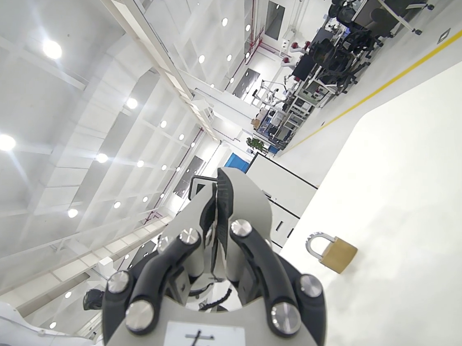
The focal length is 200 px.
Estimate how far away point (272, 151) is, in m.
6.655
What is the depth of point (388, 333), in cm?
17.9
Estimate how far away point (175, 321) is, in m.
0.062
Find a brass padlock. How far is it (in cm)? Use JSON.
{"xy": [333, 252], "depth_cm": 29.3}
